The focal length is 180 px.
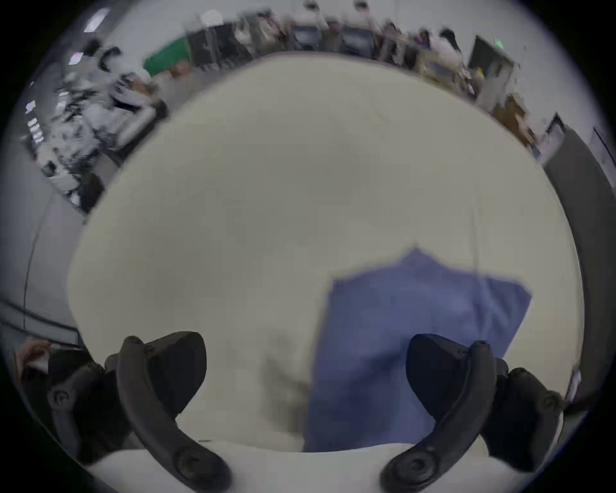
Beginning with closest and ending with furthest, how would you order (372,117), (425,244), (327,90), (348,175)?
(425,244) → (348,175) → (372,117) → (327,90)

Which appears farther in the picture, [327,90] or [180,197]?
[327,90]

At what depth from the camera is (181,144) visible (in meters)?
0.29

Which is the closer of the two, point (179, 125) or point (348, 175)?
point (348, 175)

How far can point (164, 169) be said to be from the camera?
10.36 inches

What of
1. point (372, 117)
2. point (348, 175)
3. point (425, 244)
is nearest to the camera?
point (425, 244)

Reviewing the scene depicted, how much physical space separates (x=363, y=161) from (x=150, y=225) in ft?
1.12

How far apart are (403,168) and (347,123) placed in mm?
136

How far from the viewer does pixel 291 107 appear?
1.015ft

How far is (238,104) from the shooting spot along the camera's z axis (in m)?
0.34

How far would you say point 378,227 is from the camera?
0.636 feet

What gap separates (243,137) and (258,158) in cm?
7.9

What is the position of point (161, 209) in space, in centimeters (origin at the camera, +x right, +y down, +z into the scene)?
(-23.5, -6.1, 22.6)

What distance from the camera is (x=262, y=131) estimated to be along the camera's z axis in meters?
0.27

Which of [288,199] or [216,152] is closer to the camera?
[288,199]

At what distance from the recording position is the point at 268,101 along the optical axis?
330 millimetres

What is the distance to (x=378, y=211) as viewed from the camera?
0.662ft

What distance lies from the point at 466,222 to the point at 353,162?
18.7 cm

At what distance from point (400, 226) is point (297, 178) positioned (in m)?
0.14

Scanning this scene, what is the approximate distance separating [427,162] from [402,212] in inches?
5.24

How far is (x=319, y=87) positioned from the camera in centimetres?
36.3

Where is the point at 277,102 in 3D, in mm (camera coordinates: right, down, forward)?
(-69, -327, 325)

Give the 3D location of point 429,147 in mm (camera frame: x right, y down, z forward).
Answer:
(224, -185, 256)
